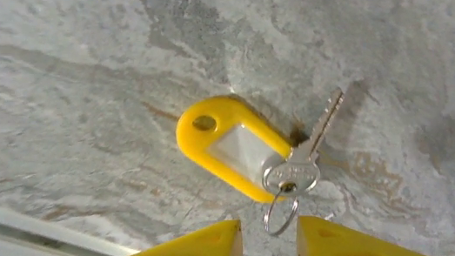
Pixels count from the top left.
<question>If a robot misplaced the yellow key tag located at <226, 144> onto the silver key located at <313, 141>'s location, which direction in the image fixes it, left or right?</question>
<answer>Left</answer>
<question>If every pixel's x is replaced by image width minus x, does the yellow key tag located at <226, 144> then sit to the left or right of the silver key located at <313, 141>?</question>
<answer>Right</answer>
